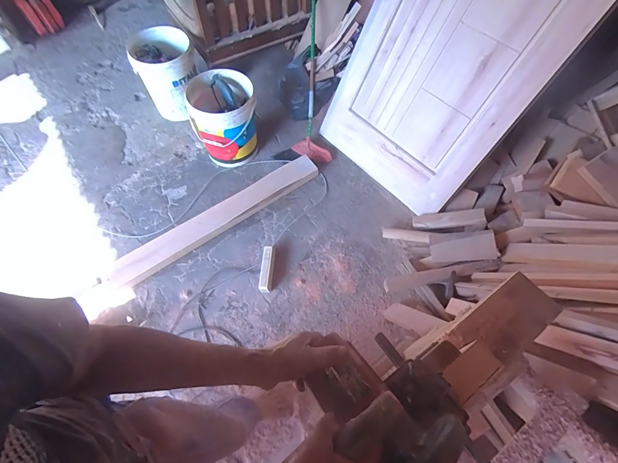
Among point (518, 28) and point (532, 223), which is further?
point (532, 223)

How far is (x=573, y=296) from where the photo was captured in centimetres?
99.6

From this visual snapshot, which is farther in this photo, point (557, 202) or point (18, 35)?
point (18, 35)

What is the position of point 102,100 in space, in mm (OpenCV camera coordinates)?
(-1164, -738, 1837)

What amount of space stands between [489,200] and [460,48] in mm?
667

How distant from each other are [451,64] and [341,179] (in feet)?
2.247

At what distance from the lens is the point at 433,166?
1.488 m

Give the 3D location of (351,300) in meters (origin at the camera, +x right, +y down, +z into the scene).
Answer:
(0.183, 0.297, 1.390)

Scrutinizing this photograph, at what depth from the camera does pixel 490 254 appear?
52.17 inches

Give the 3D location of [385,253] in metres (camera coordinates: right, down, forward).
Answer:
(0.352, 0.103, 1.499)

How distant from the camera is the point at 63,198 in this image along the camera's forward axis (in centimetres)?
153.7

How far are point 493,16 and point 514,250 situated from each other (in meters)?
0.890

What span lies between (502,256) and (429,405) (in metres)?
1.043

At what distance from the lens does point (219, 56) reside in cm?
179.0

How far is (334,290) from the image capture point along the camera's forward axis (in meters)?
1.407

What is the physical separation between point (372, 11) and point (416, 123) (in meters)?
0.541

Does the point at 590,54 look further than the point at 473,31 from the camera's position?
Yes

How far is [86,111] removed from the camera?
179.1cm

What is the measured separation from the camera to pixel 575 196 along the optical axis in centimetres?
123.8

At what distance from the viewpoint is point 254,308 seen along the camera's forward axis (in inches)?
53.78

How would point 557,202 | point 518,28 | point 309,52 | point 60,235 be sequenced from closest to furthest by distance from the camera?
1. point 518,28
2. point 557,202
3. point 60,235
4. point 309,52

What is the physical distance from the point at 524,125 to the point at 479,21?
1.728 ft

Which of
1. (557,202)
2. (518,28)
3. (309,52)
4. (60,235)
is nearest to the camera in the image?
(518,28)
